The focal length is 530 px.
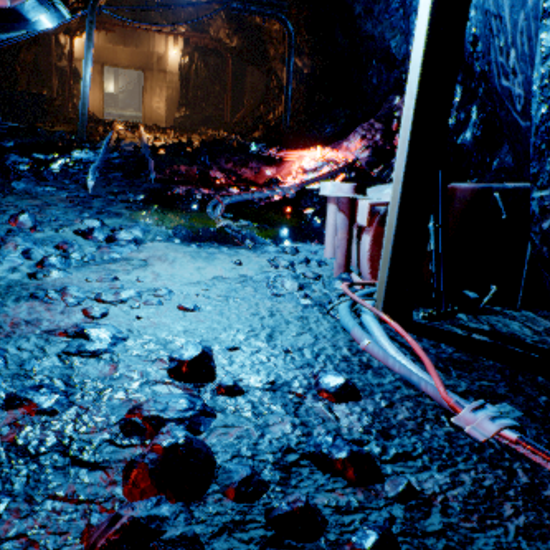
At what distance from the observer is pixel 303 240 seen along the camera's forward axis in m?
5.78

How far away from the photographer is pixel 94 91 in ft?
82.7

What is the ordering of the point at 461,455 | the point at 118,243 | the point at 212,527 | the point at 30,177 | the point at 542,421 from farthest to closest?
the point at 30,177 → the point at 118,243 → the point at 542,421 → the point at 461,455 → the point at 212,527

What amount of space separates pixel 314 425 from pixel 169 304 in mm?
1364

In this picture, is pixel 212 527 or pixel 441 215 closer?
pixel 212 527

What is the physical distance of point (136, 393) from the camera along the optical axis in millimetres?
2024

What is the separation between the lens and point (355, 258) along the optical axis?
4.27 m

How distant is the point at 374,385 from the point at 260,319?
0.86m

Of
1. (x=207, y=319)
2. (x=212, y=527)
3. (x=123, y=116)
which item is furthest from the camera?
(x=123, y=116)

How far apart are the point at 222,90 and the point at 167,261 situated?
22.7 m

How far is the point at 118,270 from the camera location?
372 centimetres

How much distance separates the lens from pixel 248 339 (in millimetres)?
2697

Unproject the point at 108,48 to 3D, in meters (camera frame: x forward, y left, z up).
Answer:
(24.64, 7.45, 9.69)

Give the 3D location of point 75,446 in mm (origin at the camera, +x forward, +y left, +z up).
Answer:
(1642, 667, -573)

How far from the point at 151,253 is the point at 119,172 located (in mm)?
5244

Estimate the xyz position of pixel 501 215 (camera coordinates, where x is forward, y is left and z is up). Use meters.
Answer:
(3.80, -1.50, 0.36)

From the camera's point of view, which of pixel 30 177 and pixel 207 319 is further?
pixel 30 177

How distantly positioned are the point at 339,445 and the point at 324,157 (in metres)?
8.12

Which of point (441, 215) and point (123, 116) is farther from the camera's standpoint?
point (123, 116)

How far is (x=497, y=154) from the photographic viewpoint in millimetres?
6945

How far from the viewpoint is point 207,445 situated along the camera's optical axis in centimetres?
164

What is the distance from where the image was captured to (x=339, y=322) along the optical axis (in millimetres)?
3118

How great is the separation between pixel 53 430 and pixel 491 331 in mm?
2702
